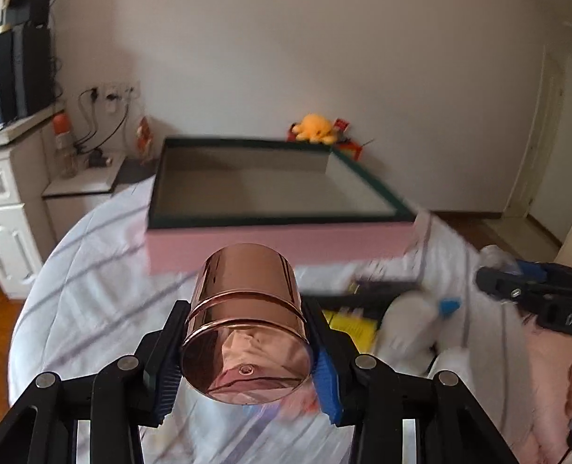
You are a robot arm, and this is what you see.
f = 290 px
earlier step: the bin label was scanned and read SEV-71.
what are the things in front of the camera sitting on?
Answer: a table with a whitish patterned covering
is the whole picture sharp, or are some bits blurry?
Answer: some bits are blurry, especially the cluttered items on the table behind the gripper.
Depth-wise, which is further back, the spot at (20, 257) or the spot at (101, 281)?
Answer: spot at (20, 257)
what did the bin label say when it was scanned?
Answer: SEV-71
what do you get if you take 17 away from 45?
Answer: taking 17 away from 45 leaves 28.
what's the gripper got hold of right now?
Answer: it's holding a shiny, copper-coloured rounded object between its black fingers.
